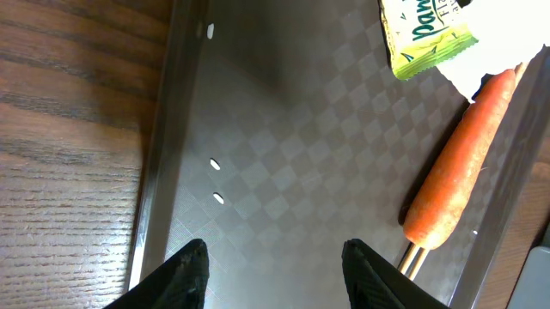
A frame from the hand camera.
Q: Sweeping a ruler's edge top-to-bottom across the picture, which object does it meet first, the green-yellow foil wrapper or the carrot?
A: the green-yellow foil wrapper
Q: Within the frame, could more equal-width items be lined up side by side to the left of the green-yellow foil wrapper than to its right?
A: yes
